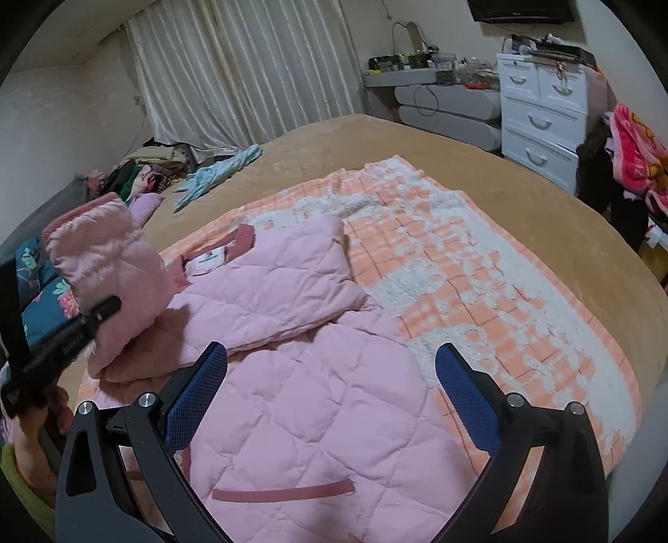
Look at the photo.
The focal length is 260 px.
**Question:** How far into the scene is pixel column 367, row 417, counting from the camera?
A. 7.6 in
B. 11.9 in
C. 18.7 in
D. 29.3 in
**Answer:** A

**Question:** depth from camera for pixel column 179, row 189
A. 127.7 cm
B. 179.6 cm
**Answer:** A

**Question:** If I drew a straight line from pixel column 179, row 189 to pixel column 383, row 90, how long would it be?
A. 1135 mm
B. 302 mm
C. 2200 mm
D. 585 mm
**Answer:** C

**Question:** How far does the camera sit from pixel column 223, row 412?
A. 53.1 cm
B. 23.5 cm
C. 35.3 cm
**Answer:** B

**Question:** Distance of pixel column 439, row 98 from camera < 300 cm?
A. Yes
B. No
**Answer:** A

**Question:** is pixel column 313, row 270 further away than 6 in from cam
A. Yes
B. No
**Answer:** A

